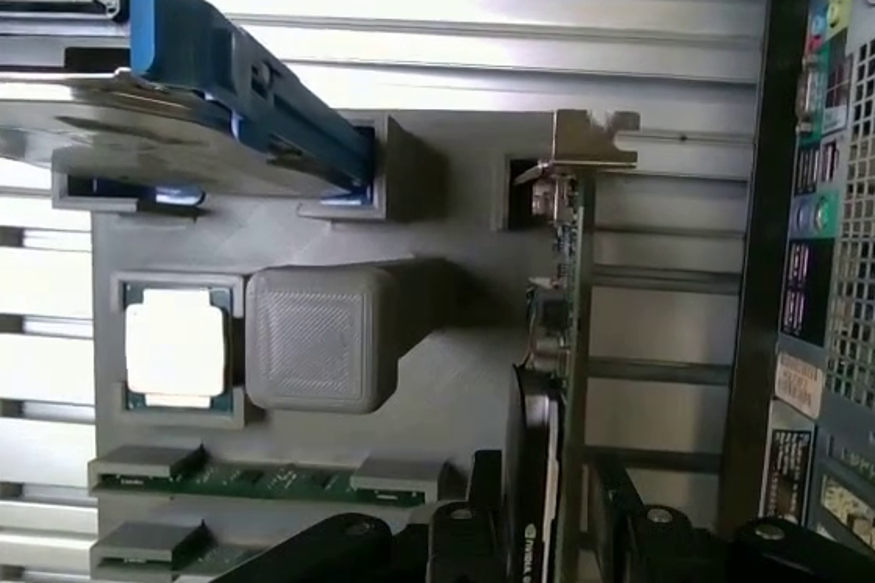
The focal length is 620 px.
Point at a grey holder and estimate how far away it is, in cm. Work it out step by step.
Pixel: (332, 332)
Edges: (350, 266), (350, 411)
Apparent size = 411 - 266 = 145 px
Physical size ≈ 2.9 cm
Distance = focal length × physical size / apparent size = 620 × 2.9 / 145 = 12.4 cm
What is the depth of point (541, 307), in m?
0.19
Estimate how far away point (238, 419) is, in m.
0.26
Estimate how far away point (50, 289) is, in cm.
27.7
